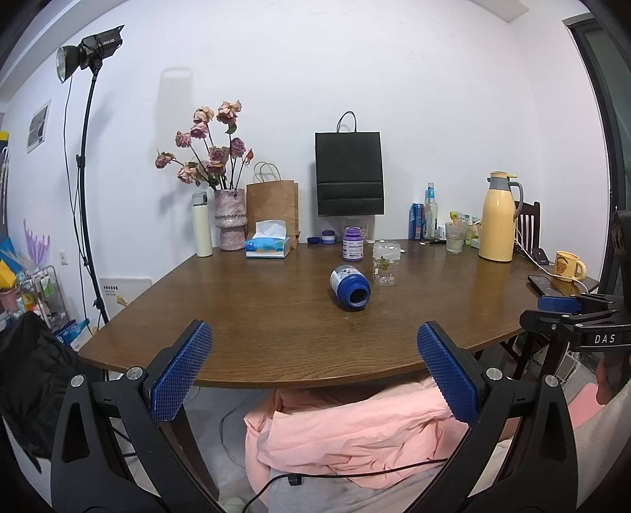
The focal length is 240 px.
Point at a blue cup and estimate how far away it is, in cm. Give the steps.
Location: (350, 290)
Edges: (334, 296), (367, 279)
Span in the image = √((367 − 334)² + (296 − 279)²) = 37 px
Physical span ≈ 6.7 cm
Distance from the camera = focal length × physical span ÷ span in the image = 240 × 6.7 ÷ 37 = 43.5 cm
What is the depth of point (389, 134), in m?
0.961
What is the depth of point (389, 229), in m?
1.069
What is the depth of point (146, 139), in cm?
86.3
